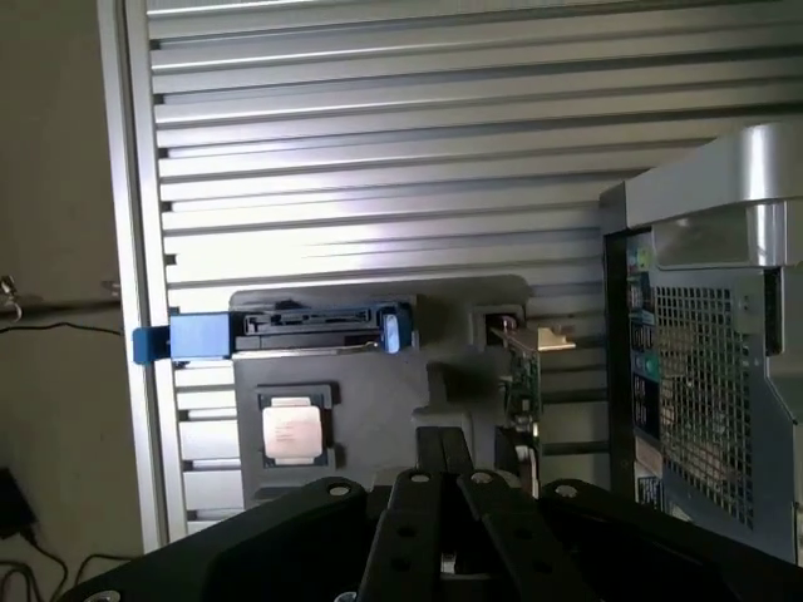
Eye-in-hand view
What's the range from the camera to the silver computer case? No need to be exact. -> About 22 centimeters.
